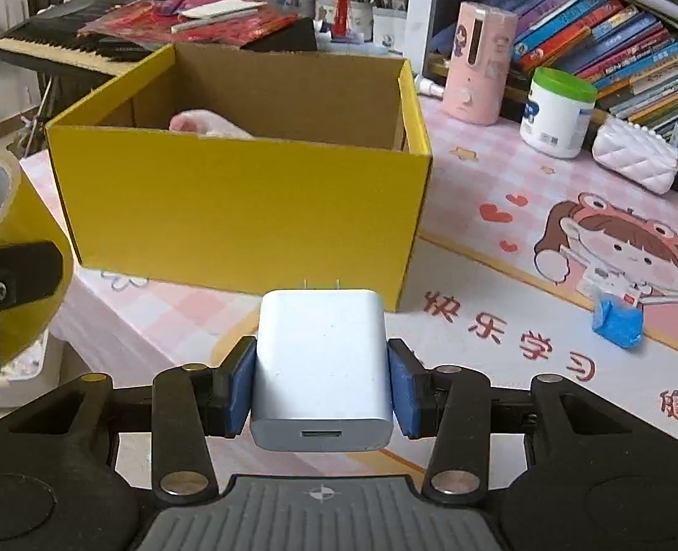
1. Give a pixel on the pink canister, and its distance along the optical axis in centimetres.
(478, 59), 55.0 cm
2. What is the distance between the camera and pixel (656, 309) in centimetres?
34.5 cm.
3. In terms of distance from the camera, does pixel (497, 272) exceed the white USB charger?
Yep.
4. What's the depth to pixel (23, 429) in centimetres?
6.5 cm.
